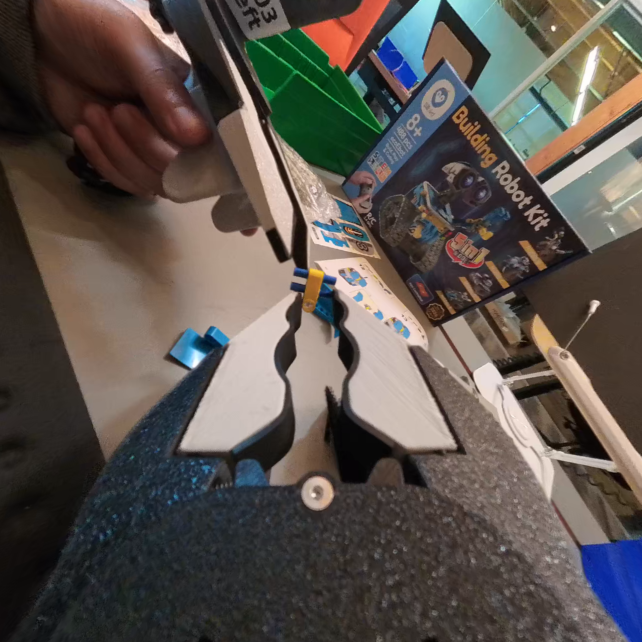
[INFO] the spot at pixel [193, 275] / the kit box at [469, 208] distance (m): 0.39
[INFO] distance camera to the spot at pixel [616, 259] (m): 0.39
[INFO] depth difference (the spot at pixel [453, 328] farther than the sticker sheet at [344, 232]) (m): 0.12
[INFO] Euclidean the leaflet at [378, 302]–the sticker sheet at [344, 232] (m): 0.14
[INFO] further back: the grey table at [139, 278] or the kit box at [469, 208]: kit box
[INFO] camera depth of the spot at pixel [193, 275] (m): 0.21
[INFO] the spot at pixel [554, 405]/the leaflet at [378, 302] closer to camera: leaflet at [378, 302]
